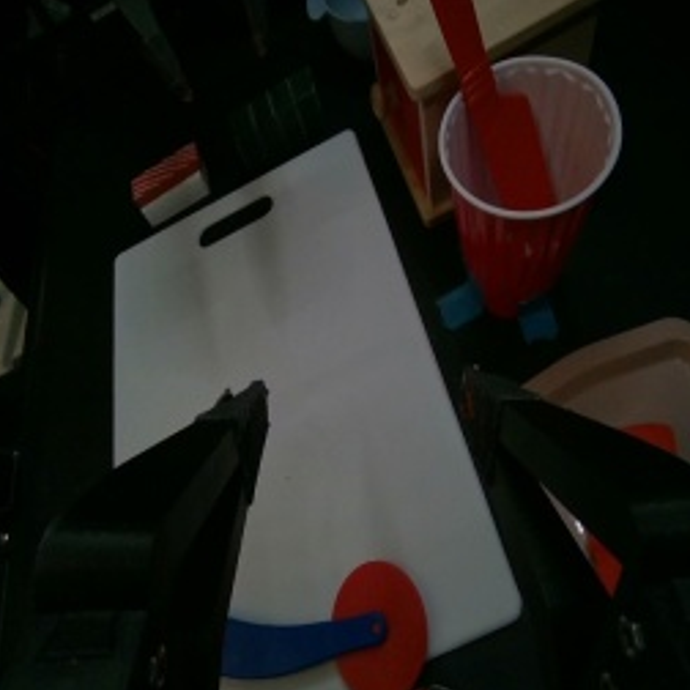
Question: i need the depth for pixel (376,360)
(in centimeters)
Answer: 33.5 cm

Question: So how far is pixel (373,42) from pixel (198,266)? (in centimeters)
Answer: 22.8 cm

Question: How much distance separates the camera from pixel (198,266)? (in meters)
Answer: 0.422 m

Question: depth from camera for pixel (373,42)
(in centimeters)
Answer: 38.3 cm

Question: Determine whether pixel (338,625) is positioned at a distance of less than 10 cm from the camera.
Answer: no

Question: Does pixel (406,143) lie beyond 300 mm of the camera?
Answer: yes

